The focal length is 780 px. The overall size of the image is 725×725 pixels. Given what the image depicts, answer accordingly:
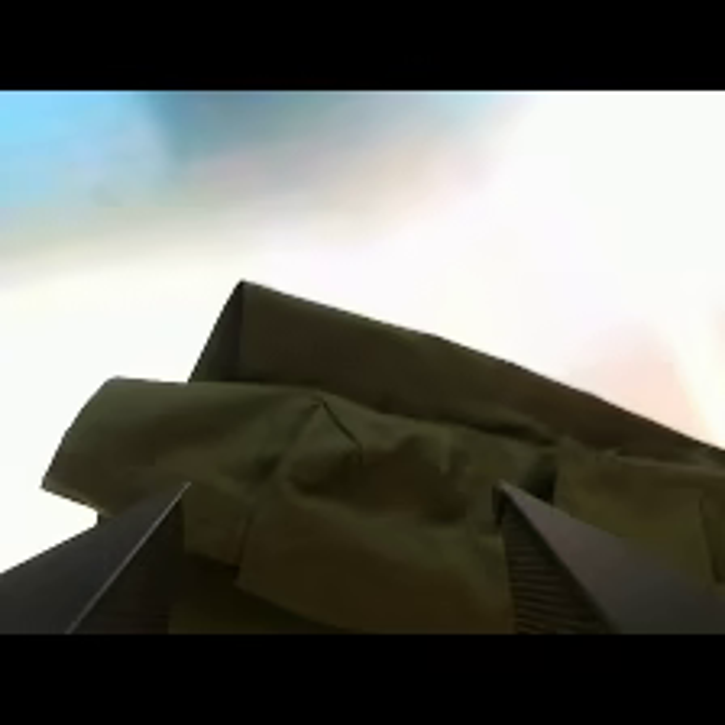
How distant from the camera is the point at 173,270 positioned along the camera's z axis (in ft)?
1.412

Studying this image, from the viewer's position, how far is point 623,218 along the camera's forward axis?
49.6 centimetres

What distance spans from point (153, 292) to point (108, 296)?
0.079ft

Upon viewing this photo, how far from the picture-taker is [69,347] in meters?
0.410

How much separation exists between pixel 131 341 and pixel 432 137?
223 millimetres

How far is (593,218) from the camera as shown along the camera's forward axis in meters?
0.492

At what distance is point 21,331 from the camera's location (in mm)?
408

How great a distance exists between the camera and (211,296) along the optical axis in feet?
1.416

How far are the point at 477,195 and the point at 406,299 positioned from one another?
8.6 cm

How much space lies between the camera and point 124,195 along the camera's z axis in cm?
43.5

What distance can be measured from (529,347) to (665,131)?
192 mm

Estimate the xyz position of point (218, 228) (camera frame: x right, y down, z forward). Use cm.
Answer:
(-6.8, -8.3, 44.0)

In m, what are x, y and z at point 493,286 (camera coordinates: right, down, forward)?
(0.093, -0.053, 0.464)

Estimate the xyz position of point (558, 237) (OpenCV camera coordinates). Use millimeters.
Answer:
(137, -85, 482)

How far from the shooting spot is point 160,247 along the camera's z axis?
432 millimetres

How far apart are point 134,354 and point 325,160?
163 mm

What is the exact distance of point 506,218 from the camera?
47.9 centimetres

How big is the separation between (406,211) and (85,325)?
196 mm
